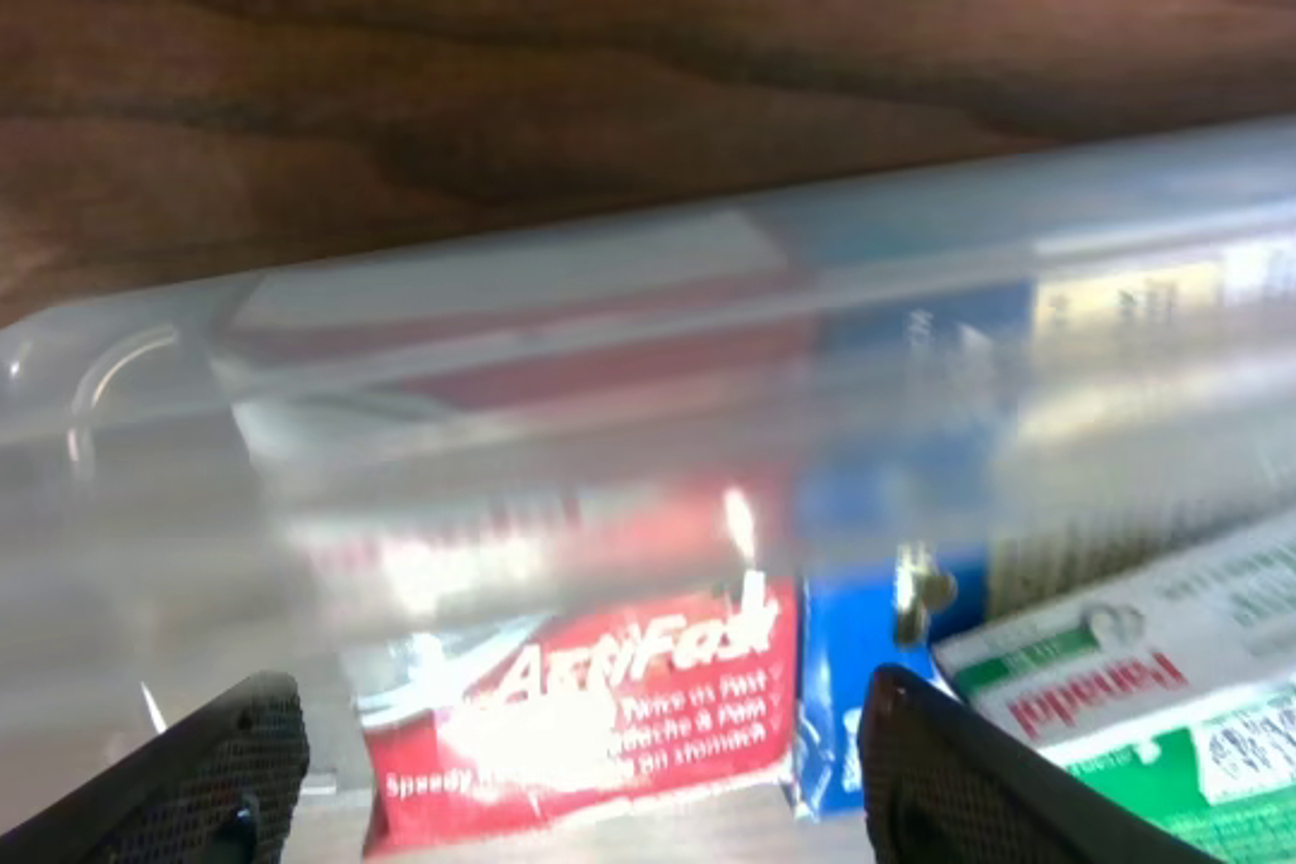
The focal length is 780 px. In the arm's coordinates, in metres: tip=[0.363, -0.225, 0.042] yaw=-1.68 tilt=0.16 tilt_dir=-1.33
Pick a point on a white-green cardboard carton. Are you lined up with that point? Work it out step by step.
White-green cardboard carton: at (1150, 680)
Spot straight below the gripper: (519, 516)
Gap right in the picture ≈ 0.082 m
Gap up in the picture ≈ -0.003 m
Picture right, in the arm's axes = (cos(yaw), sin(yaw)) = (cos(-1.68), sin(-1.68)) = (-0.109, -0.994)
Picture up, in the arm's axes = (-sin(yaw), cos(yaw)) = (0.994, -0.109)
Move = gap right × picture right + gap up × picture up = 0.082 × (-0.109, -0.994) + (-0.003) × (0.994, -0.109) = (-0.012, -0.081) m
New position = tip + move = (0.363, -0.225) + (-0.012, -0.081) = (0.351, -0.306) m
Distance to move = √((-0.012)² + (-0.081)²) = 0.082 m
Lined up (within 0.02 m)? 0.082 ≥ 0.02, so no
